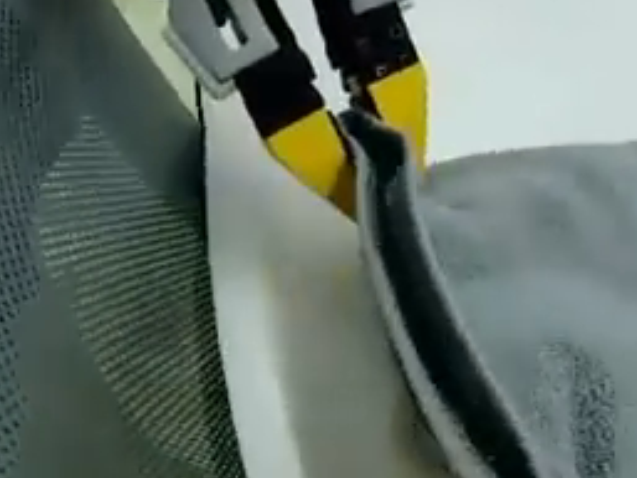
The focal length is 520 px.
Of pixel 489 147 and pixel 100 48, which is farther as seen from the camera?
pixel 489 147

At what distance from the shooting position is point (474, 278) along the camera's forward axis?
0.177 m

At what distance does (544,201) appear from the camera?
8.07 inches

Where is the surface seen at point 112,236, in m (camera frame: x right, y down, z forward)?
(-0.076, -0.002, 0.179)

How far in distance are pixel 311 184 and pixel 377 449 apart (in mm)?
88

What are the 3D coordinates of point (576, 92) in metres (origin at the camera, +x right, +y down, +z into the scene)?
(0.146, -0.091, 0.276)

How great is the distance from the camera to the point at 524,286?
0.173 meters

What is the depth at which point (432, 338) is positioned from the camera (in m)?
0.130

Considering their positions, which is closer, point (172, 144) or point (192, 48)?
point (192, 48)

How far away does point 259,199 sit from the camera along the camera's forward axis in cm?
23.4

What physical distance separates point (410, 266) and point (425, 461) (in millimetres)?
62

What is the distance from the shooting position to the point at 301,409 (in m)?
0.168

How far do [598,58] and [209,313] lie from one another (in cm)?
29.2

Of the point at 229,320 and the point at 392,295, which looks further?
the point at 229,320

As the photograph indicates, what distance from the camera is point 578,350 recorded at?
152 millimetres

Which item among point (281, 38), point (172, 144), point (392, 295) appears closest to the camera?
point (392, 295)

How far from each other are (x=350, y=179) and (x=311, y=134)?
0.067 feet

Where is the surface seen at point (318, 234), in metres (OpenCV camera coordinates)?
(0.000, -0.002, 0.216)

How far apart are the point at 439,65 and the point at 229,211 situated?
15.7 centimetres

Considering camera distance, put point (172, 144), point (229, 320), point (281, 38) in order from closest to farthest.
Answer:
point (281, 38), point (229, 320), point (172, 144)

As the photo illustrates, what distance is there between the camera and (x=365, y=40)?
17.1 cm

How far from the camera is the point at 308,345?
7.20 inches

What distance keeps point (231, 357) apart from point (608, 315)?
5.32 inches
